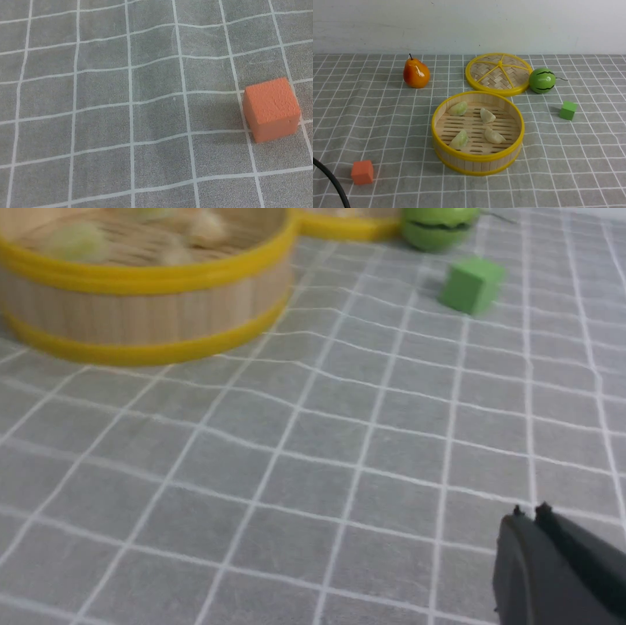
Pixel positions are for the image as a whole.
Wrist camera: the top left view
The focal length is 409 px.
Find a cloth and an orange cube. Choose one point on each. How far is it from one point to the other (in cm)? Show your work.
Cloth: pixel (100, 52), depth ≈ 38.7 cm
Orange cube: pixel (272, 109), depth ≈ 31.4 cm
Gap across the image ≈ 15.9 cm
Depth gap = 38.7 − 31.4 = 7.3 cm
Distance = √(gap across the image² + depth gap²) = √(15.9² + 7.3²) = 17.5 cm
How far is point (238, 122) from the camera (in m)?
0.343
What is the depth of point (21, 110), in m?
0.356
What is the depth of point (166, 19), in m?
0.398
